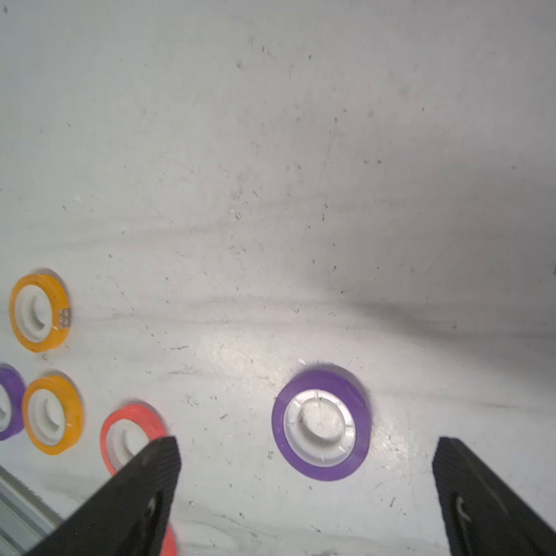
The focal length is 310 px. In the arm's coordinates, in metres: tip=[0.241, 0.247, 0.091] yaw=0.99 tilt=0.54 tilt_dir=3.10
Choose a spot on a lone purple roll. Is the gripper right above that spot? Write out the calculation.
Lone purple roll: pixel (321, 424)
Spot straight below the gripper: (351, 377)
Offset right in the image ≈ -0.016 m
Offset up in the image ≈ -0.026 m
Image right, in the arm's axes = (cos(yaw), sin(yaw)) = (cos(0.99), sin(0.99)) = (0.549, 0.836)
Image up, in the arm's axes = (-sin(yaw), cos(yaw)) = (-0.836, 0.549)
Move = offset right × image right + offset up × image up = -0.016 × (0.549, 0.836) + (-0.026) × (-0.836, 0.549) = (0.013, -0.028) m
Goal = tip + move = (0.241, 0.247) + (0.013, -0.028) = (0.254, 0.219) m
Length of the move = √(0.013² + (-0.028)²) = 0.031 m
Lined up (within 0.02 m)? 0.031 ≥ 0.02, so no
